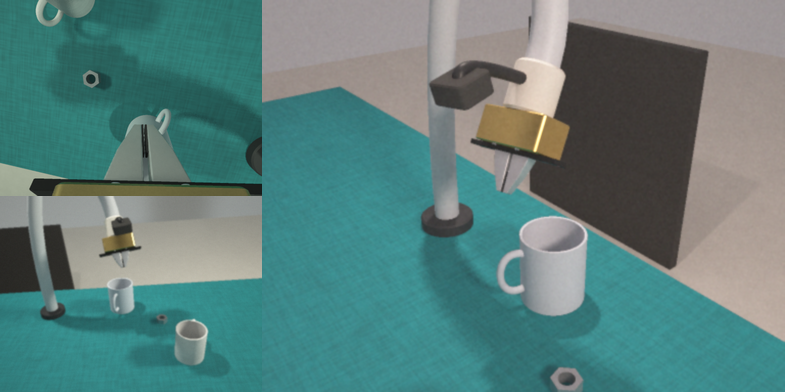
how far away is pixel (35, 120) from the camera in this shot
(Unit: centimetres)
36.4 centimetres
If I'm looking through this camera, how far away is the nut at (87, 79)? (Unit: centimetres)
32.2 centimetres
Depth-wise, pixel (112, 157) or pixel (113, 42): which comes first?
pixel (113, 42)
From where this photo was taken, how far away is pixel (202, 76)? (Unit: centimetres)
30.9 centimetres
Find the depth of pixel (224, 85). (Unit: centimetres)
30.8 centimetres
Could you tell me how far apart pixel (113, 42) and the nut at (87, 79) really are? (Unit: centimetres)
9.3 centimetres
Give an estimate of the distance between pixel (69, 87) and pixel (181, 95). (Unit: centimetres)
24.5 centimetres
